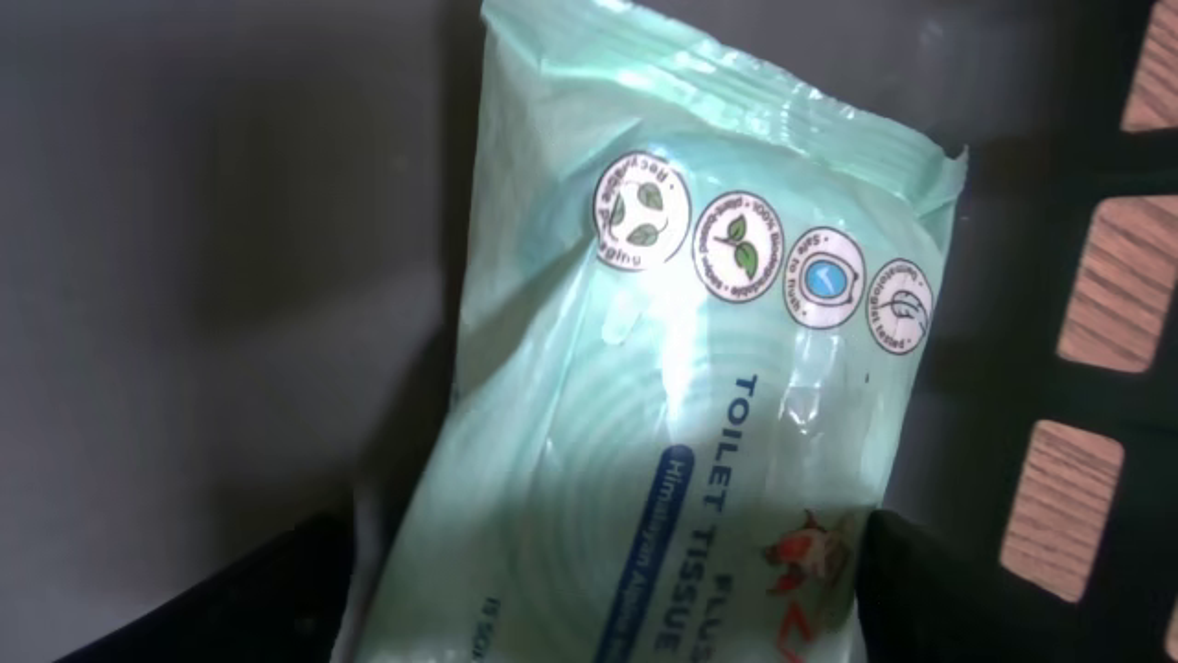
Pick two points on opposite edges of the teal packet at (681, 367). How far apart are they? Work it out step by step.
Real size ≈ 6.5 cm
Edge pixels: (460, 325), (904, 411)
Size in pixels = sqrt((904 - 460)^2 + (411 - 325)^2) = 452 px
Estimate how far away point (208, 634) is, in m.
0.063
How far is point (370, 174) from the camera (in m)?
0.095
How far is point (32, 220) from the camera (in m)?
0.087
